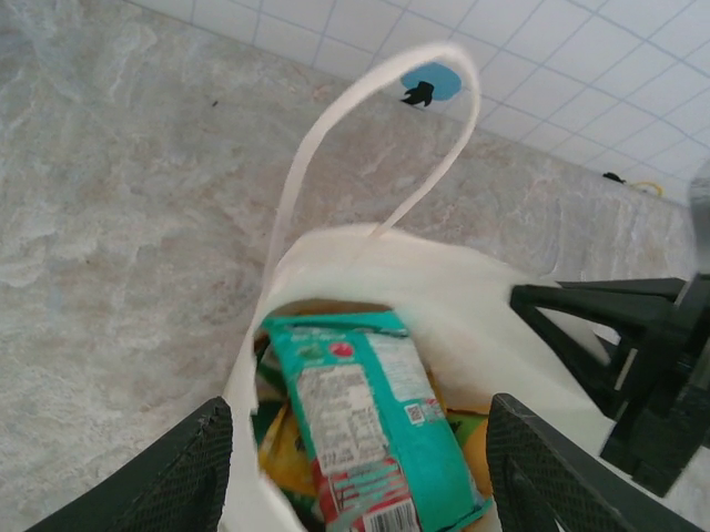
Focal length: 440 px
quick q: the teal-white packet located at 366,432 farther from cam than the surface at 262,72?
no
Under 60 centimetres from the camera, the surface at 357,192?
yes
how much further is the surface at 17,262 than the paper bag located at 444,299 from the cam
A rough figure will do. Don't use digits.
eight centimetres
